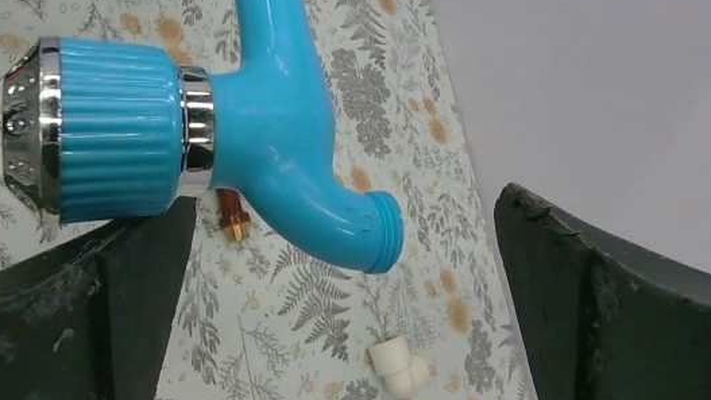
Question: In a coordinate system for this image where y increases upward, would the bright blue faucet seen at <115, 131> get a lower y value than the white fitting seen at <405, 372>? Answer in JSON.
Answer: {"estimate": "no"}

Question: A pointer held at the bright blue faucet seen at <115, 131> should indicate the white fitting seen at <405, 372>. Which way in the image does it aim horizontally, left or right? Answer in JSON.
Answer: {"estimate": "right"}

